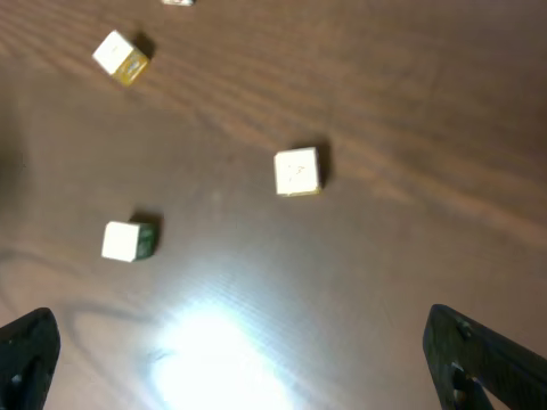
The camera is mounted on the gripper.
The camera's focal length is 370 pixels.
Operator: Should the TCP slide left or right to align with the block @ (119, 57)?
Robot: left
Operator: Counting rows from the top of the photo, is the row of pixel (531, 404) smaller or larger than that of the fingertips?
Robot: larger
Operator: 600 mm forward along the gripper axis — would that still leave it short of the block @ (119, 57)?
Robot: no
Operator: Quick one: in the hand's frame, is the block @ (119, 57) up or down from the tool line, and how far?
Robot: 53 mm up
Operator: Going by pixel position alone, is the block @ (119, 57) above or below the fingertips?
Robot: above
